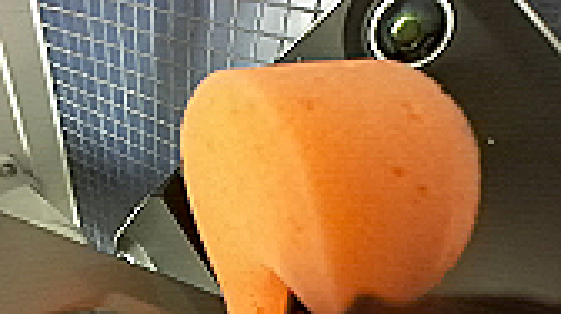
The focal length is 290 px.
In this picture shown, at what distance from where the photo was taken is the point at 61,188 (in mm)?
1066

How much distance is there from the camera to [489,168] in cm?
21.0

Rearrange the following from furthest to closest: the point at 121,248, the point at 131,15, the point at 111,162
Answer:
1. the point at 111,162
2. the point at 131,15
3. the point at 121,248

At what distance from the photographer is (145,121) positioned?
0.780 m

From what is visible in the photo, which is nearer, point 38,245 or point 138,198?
point 38,245

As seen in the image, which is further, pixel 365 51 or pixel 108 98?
pixel 108 98

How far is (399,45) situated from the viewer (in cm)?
19.9

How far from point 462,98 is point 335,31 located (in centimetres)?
10.9

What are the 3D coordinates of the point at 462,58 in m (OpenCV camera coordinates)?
(0.128, -0.068, 0.195)

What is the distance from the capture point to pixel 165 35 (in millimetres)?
642

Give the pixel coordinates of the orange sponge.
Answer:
(335,185)

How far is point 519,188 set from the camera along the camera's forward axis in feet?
0.676

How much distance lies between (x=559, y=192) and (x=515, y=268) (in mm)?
70

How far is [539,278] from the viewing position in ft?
0.723

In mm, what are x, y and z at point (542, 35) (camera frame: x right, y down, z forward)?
(163, -75, 175)

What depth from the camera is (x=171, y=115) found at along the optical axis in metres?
0.726

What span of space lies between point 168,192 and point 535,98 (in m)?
0.419

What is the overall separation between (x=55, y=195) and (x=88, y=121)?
373 mm
